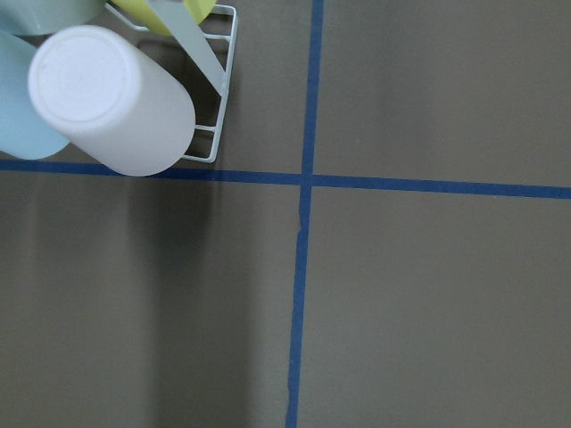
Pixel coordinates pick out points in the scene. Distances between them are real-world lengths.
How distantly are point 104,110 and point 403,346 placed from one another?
29.0 cm

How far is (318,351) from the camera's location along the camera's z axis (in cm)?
35.3

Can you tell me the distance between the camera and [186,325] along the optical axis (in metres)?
0.36

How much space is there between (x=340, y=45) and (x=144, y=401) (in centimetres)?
35.3

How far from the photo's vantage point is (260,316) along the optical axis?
35.5 cm

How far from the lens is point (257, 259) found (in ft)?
1.17

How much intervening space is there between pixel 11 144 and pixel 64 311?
171mm

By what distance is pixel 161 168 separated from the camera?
0.893 feet

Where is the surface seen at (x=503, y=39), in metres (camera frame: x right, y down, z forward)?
(0.183, -0.146, 0.347)

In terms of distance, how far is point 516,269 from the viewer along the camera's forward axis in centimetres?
34.6

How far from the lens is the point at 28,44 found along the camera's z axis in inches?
9.84

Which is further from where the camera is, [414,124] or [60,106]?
[414,124]

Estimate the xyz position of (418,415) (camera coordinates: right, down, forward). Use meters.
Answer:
(0.112, 0.172, 0.349)

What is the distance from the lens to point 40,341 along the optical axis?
1.192ft

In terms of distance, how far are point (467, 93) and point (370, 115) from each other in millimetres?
84

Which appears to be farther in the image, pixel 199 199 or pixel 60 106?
pixel 199 199

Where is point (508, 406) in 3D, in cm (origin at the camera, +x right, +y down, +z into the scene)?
(18.6, 16.3, 34.6)

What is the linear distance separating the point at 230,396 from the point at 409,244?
201 mm

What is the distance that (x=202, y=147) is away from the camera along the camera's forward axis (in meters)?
0.36

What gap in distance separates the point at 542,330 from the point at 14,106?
16.38 inches
